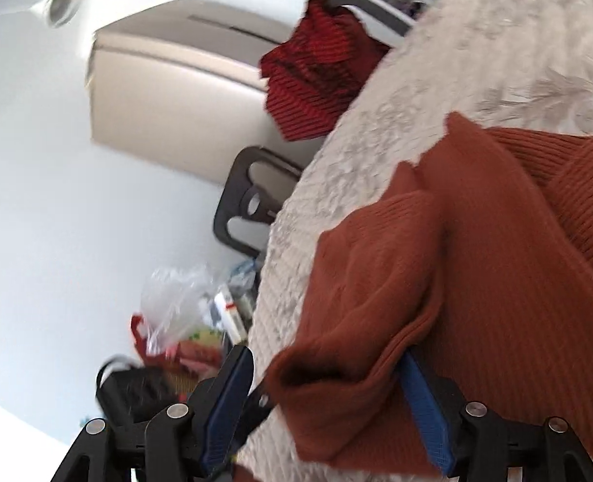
Relative to the camera, point (471,82) is deeper than point (212,451) by twelve centimetres.
The distance from the camera to point (89,291) is ninety centimetres.
Between point (173,339) and point (236,378), the greater distance from the camera belongs to point (173,339).
Between point (253,197) and point (290,41), the one that lies farther from the camera is point (253,197).
